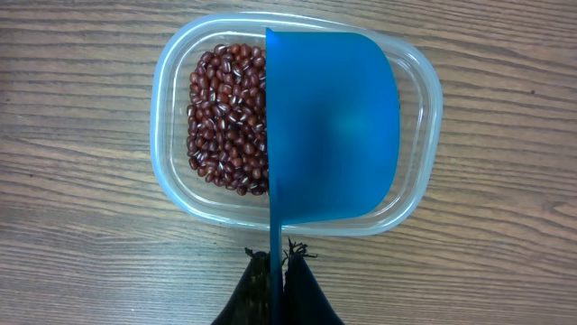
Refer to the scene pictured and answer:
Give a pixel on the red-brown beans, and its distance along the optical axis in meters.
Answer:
[225,117], 0.179 meters

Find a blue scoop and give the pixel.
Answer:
(329, 135)

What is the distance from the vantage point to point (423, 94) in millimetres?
164

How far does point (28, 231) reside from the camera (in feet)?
0.777

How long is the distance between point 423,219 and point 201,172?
7.50 inches

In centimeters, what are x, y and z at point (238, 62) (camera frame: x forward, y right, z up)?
(17.4, -2.8, 5.9)

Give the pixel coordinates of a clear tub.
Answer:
(424, 99)

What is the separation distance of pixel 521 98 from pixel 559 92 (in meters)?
0.032

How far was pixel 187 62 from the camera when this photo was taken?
163 millimetres

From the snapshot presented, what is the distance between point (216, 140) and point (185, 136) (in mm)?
22

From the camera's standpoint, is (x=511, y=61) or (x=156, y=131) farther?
(x=511, y=61)

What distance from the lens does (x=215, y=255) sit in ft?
0.819

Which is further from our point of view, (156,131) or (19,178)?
(19,178)

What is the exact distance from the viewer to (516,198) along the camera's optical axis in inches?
10.04

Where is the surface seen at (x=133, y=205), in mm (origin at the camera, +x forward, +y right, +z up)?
(237, -124, -36)

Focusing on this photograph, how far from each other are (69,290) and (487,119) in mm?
381

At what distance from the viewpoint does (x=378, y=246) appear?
25.6cm

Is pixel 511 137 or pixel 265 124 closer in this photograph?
pixel 265 124

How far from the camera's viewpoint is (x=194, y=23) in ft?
0.478

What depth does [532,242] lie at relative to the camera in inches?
10.42
